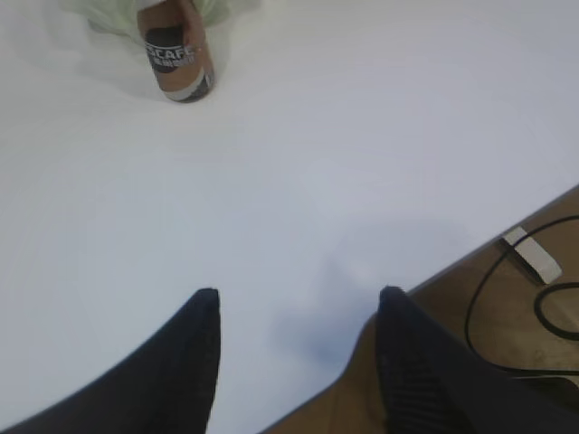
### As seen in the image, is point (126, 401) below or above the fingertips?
below

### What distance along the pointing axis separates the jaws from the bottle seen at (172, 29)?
31.1 cm

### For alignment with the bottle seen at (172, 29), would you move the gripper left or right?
left

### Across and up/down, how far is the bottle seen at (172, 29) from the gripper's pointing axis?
left by 10.6 cm, up by 7.3 cm

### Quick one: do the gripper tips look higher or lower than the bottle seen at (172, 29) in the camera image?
lower

